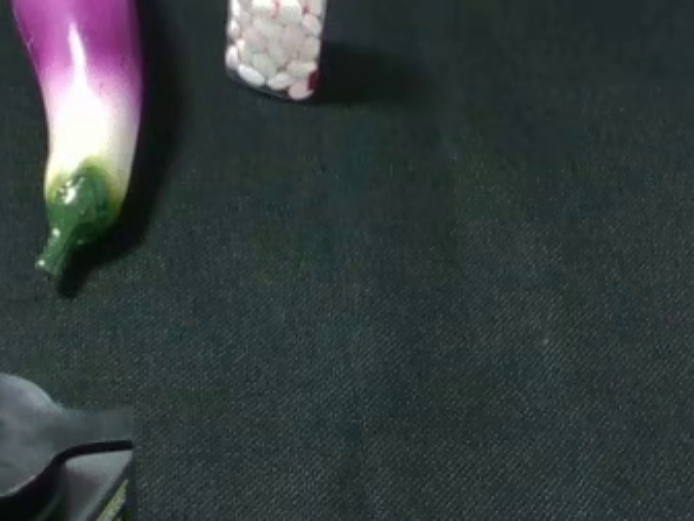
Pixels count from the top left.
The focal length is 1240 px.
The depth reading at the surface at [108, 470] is 30.2 cm.
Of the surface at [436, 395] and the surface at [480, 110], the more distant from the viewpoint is the surface at [480, 110].
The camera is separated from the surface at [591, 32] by 59.6 cm.
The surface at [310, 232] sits 49.5 cm from the camera.
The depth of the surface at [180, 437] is 43.0 cm.
